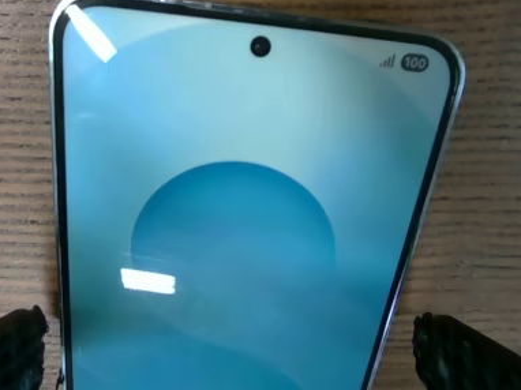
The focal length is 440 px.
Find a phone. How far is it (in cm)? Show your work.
Location: (254, 122)
Edges: (56, 207), (423, 207)
Span in the image = 423 - 56 = 367 px
Real span ≈ 7.4 cm
Distance = focal length · real span / span in the image = 440 · 7.4 / 367 = 8.9 cm
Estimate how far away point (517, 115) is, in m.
0.088
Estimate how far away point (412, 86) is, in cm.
8.2
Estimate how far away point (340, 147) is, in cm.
8.4
